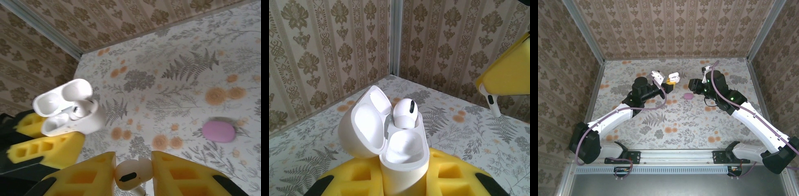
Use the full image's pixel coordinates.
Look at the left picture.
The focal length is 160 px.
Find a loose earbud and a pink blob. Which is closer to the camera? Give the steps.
Loose earbud: at (129, 175), depth ~ 8.3 cm
Pink blob: at (219, 130), depth ~ 31.5 cm
Comparison: 8.3 < 31.5
Answer: loose earbud
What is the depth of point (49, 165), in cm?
13.6
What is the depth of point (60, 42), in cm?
79.2
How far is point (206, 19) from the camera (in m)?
0.480
